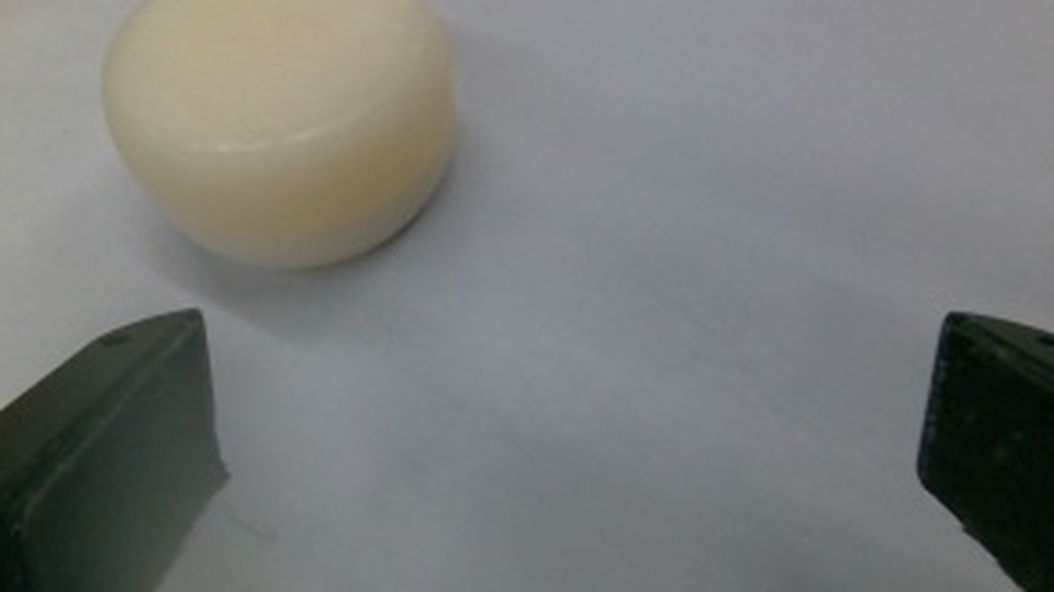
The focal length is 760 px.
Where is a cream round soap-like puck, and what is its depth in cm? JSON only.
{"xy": [278, 64], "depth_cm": 13.7}
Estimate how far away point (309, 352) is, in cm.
15.0
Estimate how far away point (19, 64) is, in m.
0.197
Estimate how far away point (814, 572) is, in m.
0.124
